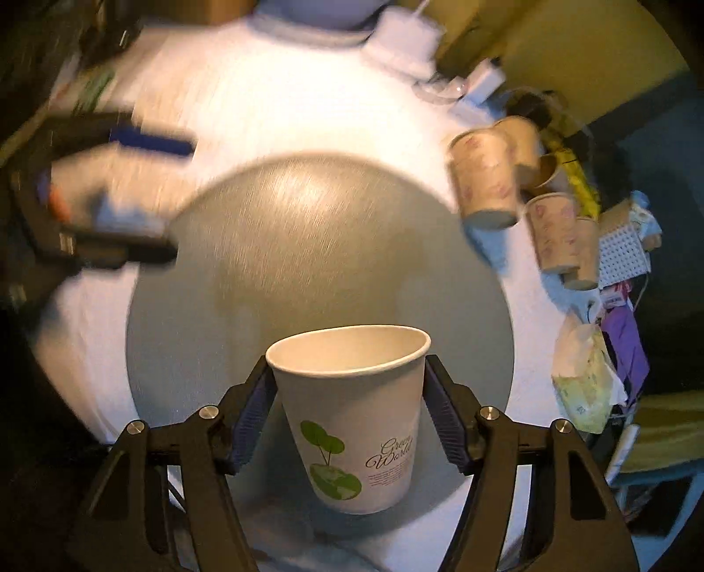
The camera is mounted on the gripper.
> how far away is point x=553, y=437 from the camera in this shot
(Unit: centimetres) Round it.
6cm
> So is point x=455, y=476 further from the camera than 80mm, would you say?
Yes
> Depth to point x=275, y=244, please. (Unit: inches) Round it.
7in
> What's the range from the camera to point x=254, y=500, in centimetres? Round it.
13cm
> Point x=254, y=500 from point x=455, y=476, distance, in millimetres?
159mm
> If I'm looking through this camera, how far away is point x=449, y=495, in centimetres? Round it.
17cm
